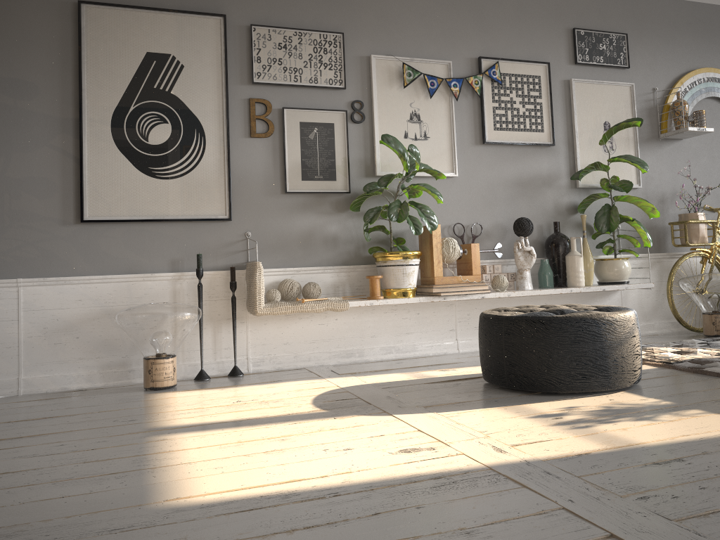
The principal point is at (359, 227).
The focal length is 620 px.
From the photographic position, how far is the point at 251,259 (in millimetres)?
3686

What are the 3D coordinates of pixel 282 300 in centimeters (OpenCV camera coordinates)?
(-47, 44, 373)

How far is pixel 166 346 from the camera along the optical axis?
10.3ft

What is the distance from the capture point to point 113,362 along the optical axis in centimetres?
339

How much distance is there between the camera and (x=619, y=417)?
7.34 feet

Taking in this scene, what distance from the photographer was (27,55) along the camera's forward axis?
11.0 feet

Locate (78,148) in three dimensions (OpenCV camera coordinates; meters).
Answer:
(-1.55, -0.43, 3.41)

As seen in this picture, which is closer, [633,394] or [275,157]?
[633,394]

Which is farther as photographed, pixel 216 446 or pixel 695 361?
pixel 695 361

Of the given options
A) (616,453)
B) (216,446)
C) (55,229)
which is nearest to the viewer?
(616,453)

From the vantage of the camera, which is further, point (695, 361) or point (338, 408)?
point (695, 361)

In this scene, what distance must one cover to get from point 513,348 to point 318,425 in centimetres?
94

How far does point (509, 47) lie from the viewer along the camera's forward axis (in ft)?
14.5

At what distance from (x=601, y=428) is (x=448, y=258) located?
1.82m

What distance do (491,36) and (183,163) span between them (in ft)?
7.58

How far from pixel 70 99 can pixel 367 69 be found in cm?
178

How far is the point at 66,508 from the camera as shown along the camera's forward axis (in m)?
1.57

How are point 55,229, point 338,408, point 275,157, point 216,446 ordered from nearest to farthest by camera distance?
point 216,446 < point 338,408 < point 55,229 < point 275,157

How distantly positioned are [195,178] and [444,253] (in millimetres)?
1547

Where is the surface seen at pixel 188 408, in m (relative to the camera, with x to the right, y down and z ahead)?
(-0.74, 0.78, 2.69)

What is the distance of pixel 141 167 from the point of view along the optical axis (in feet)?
11.5

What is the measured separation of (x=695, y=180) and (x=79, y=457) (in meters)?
4.48

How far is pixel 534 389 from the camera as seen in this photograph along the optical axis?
266cm
